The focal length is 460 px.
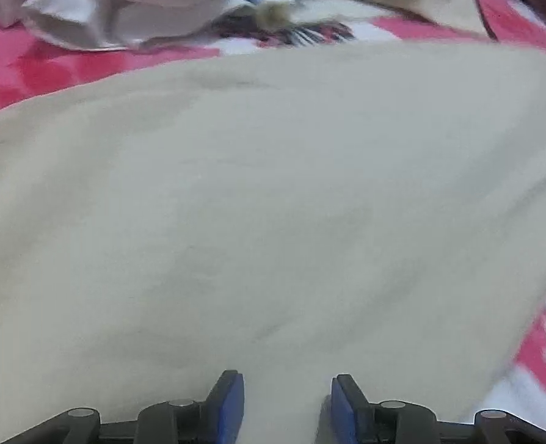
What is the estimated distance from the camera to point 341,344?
173mm

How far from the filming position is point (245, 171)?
0.726 ft

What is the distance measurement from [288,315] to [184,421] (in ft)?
0.281

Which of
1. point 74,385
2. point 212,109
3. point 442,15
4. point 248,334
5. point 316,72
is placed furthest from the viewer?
point 442,15

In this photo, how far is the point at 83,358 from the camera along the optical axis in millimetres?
147

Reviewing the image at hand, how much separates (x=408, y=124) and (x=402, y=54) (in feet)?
0.357

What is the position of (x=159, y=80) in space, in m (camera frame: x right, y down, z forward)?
(-0.067, -0.085, 0.257)

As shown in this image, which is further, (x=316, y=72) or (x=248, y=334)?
(x=316, y=72)

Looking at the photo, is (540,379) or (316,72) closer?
(540,379)

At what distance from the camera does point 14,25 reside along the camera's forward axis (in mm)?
311

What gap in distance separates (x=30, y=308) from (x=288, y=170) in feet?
0.449

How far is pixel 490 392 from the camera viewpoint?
17.4cm

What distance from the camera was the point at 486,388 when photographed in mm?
174

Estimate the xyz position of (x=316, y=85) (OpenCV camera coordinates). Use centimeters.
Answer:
(2.7, -8.9, 28.7)

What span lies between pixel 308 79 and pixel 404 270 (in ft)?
0.499

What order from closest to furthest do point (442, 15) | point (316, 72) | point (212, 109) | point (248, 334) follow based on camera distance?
point (248, 334), point (212, 109), point (316, 72), point (442, 15)

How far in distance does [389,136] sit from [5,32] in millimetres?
309

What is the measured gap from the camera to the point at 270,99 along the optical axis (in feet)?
0.874

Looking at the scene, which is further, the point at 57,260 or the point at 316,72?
the point at 316,72

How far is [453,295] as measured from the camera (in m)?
0.199

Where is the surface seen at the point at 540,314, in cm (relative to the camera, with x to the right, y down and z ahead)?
(14.0, 4.5, 20.6)

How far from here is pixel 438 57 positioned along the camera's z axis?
0.358 metres

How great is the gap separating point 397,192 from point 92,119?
0.167 m
